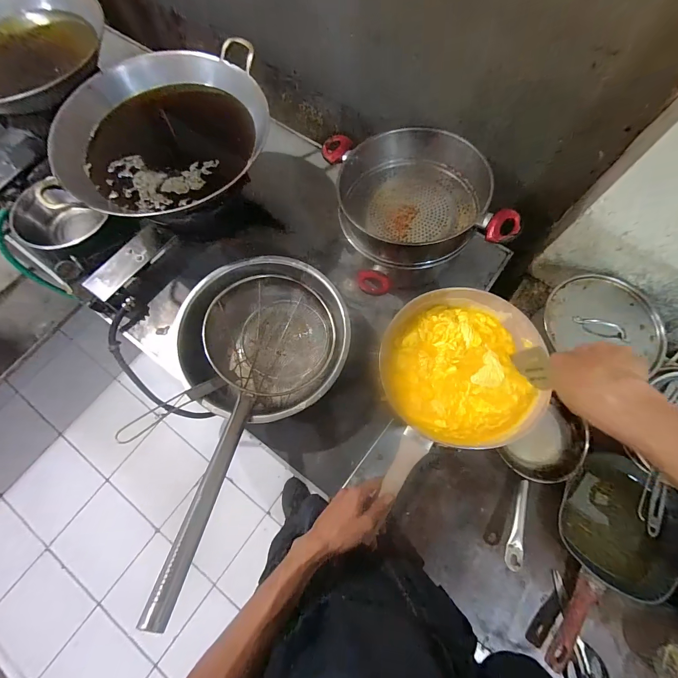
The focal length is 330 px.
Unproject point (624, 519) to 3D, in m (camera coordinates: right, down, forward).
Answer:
(0.630, 0.397, 0.722)

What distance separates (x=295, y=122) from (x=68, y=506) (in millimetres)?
1692

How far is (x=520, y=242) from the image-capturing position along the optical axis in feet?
2.848

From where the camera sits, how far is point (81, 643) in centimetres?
115.1

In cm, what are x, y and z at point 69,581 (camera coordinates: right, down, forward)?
(-99.4, 89.6, 120.9)

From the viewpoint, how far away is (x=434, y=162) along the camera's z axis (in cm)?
83.4

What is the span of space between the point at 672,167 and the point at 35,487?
212.4cm

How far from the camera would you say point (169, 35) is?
3.712ft

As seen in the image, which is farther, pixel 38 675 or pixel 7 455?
pixel 7 455

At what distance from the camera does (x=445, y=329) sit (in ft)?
2.173

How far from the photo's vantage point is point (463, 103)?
773mm

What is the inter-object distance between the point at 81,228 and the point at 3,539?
122.9 cm

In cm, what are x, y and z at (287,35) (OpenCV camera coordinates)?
(-15.8, -92.6, 99.9)

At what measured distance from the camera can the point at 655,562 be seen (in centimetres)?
66.9

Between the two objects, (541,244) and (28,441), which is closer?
(541,244)

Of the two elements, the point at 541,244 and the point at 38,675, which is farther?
the point at 38,675

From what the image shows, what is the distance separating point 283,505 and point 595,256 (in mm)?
1276

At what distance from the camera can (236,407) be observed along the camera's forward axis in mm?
655

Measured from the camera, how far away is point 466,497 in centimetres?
71.8

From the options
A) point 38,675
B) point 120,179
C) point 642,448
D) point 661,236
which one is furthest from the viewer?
point 38,675

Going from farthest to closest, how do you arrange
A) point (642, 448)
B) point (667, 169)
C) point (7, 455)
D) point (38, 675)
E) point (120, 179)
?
1. point (7, 455)
2. point (38, 675)
3. point (120, 179)
4. point (667, 169)
5. point (642, 448)

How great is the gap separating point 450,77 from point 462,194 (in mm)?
260

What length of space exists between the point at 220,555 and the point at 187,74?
151.9cm
